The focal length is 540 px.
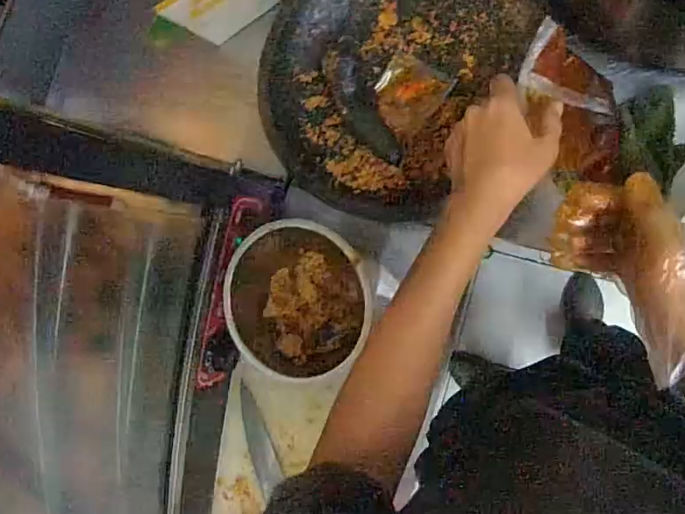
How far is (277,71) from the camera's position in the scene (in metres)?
0.602

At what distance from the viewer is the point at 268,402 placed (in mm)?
663

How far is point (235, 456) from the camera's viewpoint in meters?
0.696

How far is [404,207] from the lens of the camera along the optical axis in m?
0.591

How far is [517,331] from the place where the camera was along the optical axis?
1.283 m

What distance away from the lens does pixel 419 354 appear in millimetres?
412

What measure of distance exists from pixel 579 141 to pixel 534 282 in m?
0.812

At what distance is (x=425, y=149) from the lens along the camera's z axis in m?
0.573

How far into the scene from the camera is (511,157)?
0.401 m

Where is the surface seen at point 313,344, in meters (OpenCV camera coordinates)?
(-0.034, 0.096, 0.597)

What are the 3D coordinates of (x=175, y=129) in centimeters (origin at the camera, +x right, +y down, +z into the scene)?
(-26.3, -18.4, 78.9)

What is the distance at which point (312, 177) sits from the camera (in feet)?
1.968

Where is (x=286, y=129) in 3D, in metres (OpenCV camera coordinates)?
(-0.067, -0.143, 0.604)
